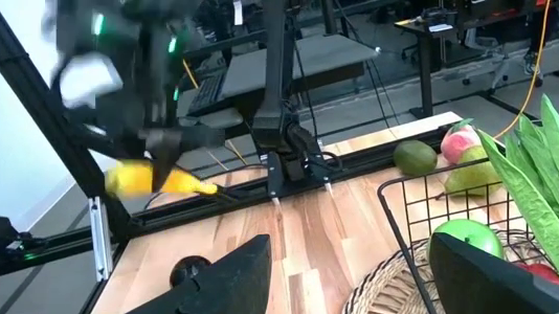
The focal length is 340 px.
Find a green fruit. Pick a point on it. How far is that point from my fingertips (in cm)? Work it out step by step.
Where the fingertips would meet: pixel (357, 246), depth ≈ 10.9 cm
Green fruit: pixel (416, 158), depth ≈ 60.8 cm
Forward = object depth - fingertip depth = 60.8 - 10.9 = 49.9 cm
Right of the fingertips ≈ 15.4 cm
Down from the fingertips ≈ -7.3 cm
Straight-line distance = sqrt(forward^2 + right^2 + down^2) = sqrt(49.9^2 + 15.4^2 + (-7.3)^2) = 52.7 cm
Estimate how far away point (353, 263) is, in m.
0.486
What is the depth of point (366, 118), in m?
3.206
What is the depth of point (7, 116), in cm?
259.9
